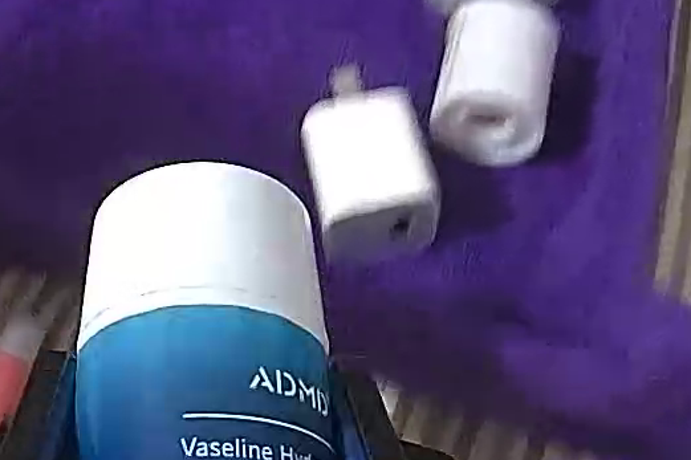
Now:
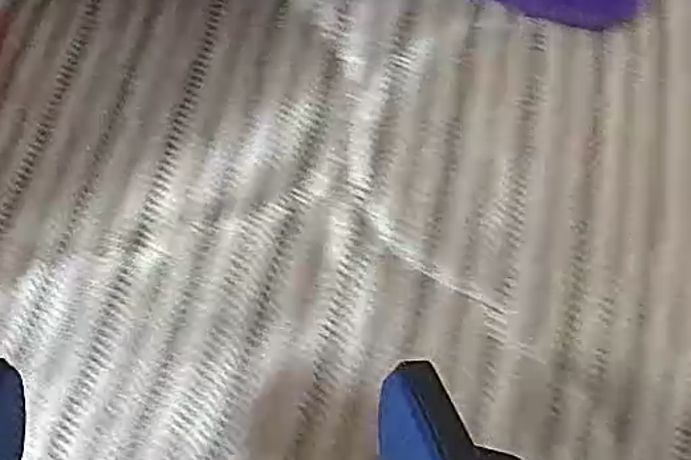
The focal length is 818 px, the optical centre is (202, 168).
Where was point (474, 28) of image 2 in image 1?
out of view
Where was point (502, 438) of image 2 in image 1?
out of view
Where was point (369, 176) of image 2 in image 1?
out of view
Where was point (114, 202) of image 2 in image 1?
out of view
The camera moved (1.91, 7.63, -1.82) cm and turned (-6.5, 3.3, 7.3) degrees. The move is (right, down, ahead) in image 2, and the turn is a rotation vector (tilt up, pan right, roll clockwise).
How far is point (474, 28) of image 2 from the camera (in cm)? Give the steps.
Match in image 1: out of view, so can't triangulate
Estimated depth ≈ 18.6 cm
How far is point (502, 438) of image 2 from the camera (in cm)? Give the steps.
Match in image 1: out of view, so can't triangulate
Estimated depth ≈ 14.7 cm
